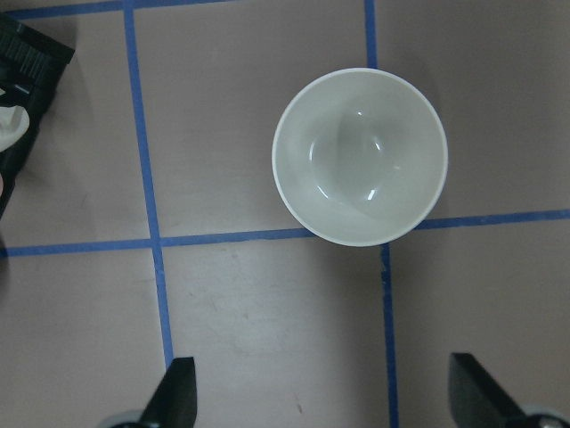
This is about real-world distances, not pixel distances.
Can you estimate how far point [102, 308] is from point [370, 299]? Reply in plain English.
Answer:
That's roughly 290mm.
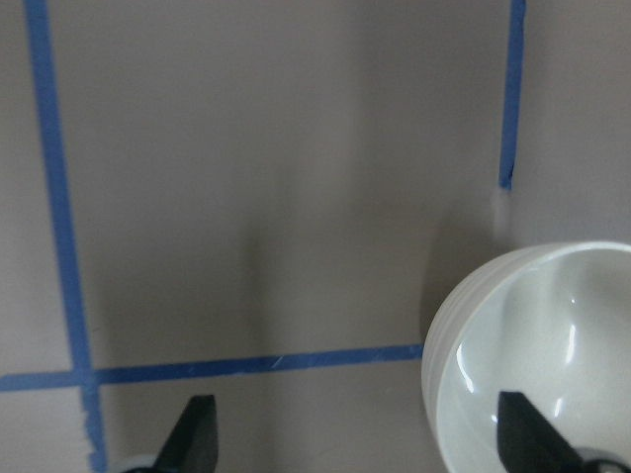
Can you estimate how far point [168, 107] is from point [217, 107]? Reply in plain English.
Answer:
That's roughly 26mm.
